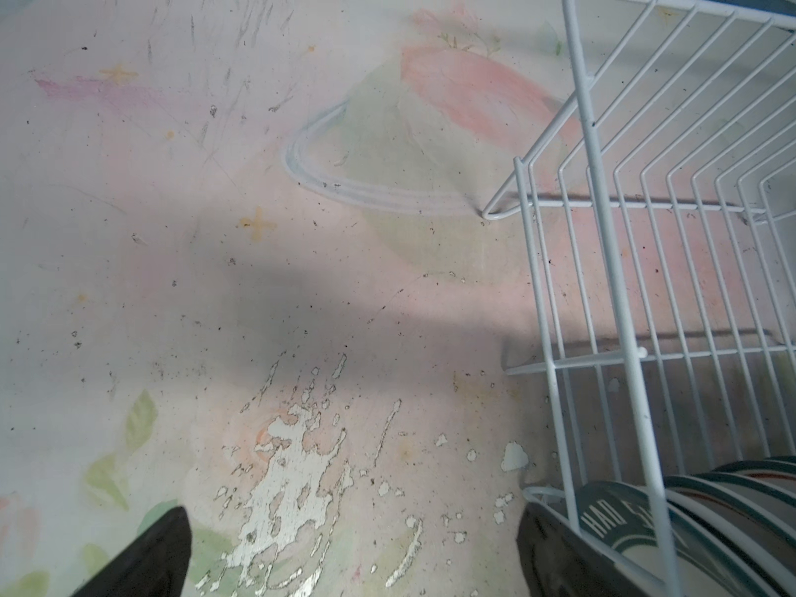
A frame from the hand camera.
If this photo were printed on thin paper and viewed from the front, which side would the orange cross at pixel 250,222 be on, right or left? Left.
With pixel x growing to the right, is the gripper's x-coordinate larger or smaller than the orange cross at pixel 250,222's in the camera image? Larger.
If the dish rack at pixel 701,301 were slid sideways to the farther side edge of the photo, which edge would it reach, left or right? Left.
